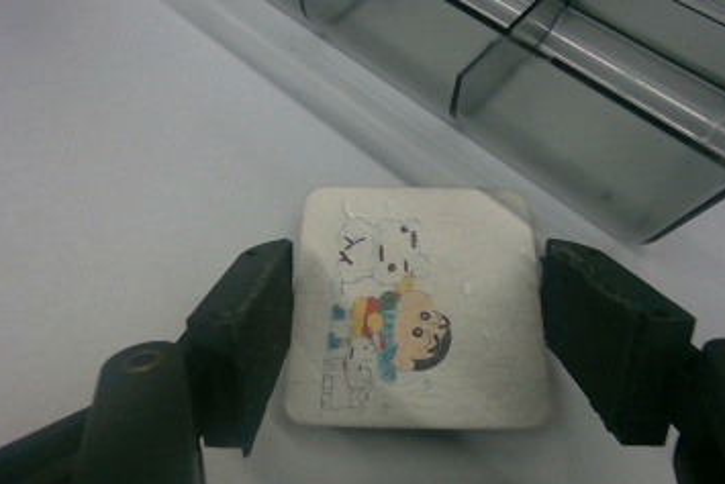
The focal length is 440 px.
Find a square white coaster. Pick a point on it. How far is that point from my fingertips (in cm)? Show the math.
Where the fingertips would meet: at (413, 278), depth ~ 11.2 cm
Square white coaster: at (417, 350), depth ~ 8.6 cm
Ahead = object depth - fingertip depth = 8.6 - 11.2 = -2.6 cm
Right of the fingertips ~ -0.1 cm
Down from the fingertips ~ 1.2 cm
Straight-line distance = sqrt(ahead**2 + right**2 + down**2) = sqrt((-2.6)**2 + (-0.1)**2 + 1.2**2) = 2.9 cm
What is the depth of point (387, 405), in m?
0.083
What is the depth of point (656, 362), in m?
0.065
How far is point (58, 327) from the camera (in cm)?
11.2
